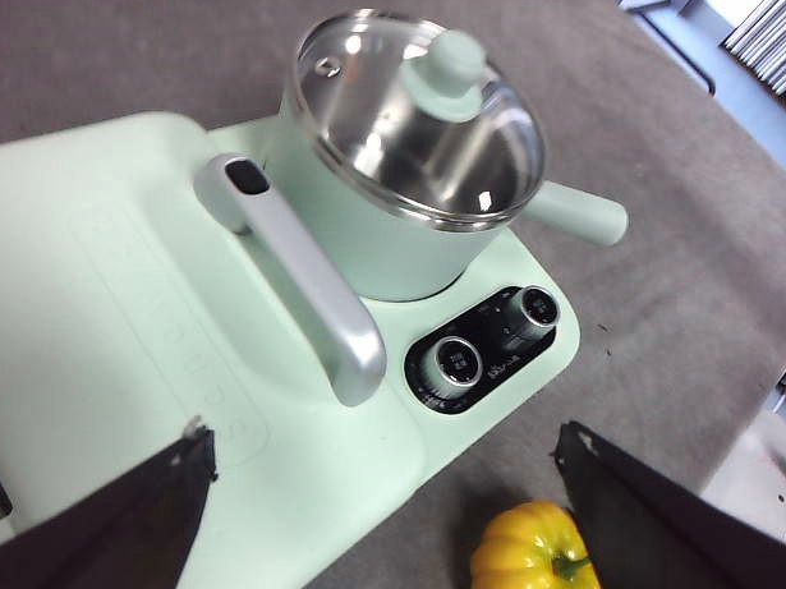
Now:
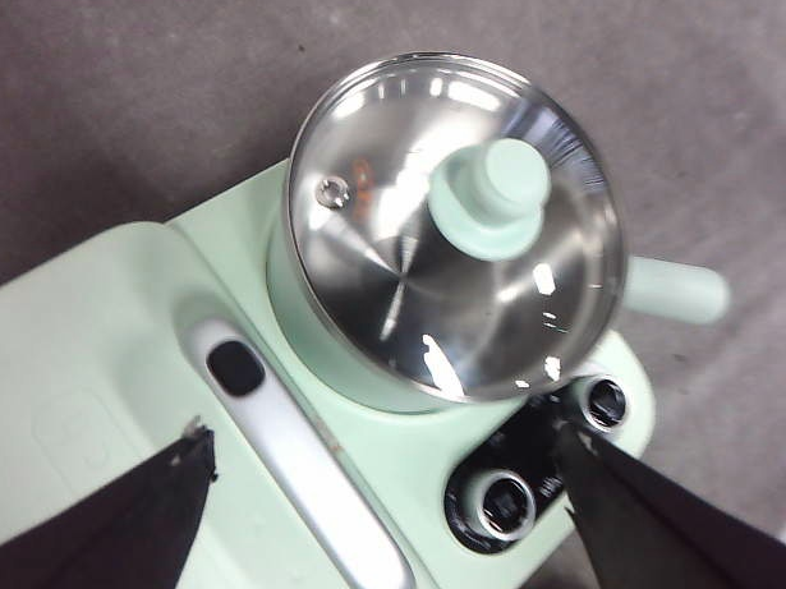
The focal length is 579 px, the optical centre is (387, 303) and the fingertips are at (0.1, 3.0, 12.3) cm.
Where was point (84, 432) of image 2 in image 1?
[112, 233]
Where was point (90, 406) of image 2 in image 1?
[117, 216]
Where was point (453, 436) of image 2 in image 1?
[412, 321]
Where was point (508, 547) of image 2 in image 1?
[460, 410]
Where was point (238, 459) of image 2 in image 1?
[236, 275]
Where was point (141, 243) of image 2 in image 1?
[168, 124]
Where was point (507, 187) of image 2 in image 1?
[458, 52]
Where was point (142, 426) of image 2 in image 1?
[160, 236]
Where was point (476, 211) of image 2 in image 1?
[435, 82]
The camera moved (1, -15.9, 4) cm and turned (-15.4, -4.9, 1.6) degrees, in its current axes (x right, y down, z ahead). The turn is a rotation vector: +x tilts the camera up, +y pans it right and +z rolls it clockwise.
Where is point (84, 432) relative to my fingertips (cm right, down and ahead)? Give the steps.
Same point in image 1: (112, 233)
Lens distortion: small
With the camera's turn undone = (112, 233) rotated by (15.4, 4.9, -1.6) degrees = (150, 79)
Parallax in y = 79 - 432 = -353 px
Pixels from centre = 79 - 303 = -224 px
Depth = (focal length · move down - pixels from centre · move ahead) / parallax = (579 · (-15.9) - (-224) · 4) / (-353) = (-9206.1 - (-896)) / (-353) = -8310.1 / (-353) = 23.5 cm
Right of the camera = (x - centre x) · depth / focal length = (84 - 387) · 23.5 / 579 = -12.3 cm
Down from the camera = (y - centre y) · depth / focal length = (432 - 303) · 23.5 / 579 = 5.2 cm
Offset = (right, down, depth) - fingertips = (-12.3, 5.2, 23.5) - (0.1, 3.0, 12.3) = (-12.4, 2.2, 11.2) cm
Would closing now pinch that exact spot? no
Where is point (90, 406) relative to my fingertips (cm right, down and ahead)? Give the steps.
Same point in image 1: (117, 216)
Lens distortion: small
With the camera's turn undone = (117, 216) rotated by (15.4, 4.9, -1.6) degrees = (152, 60)
Parallax in y = 60 - 406 = -346 px
Pixels from centre = 60 - 303 = -243 px
Depth = (focal length · move down - pixels from centre · move ahead) / parallax = (579 · (-15.9) - (-243) · 4) / (-346) = (-9206.1 - (-972)) / (-346) = -8234.1 / (-346) = 23.8 cm
Right of the camera = (x - centre x) · depth / focal length = (90 - 387) · 23.8 / 579 = -12.2 cm
Down from the camera = (y - centre y) · depth / focal length = (406 - 303) · 23.8 / 579 = 4.2 cm
Offset = (right, down, depth) - fingertips = (-12.2, 4.2, 23.8) - (0.1, 3.0, 12.3) = (-12.3, 1.2, 11.5) cm
Would closing now pinch that exact spot? no
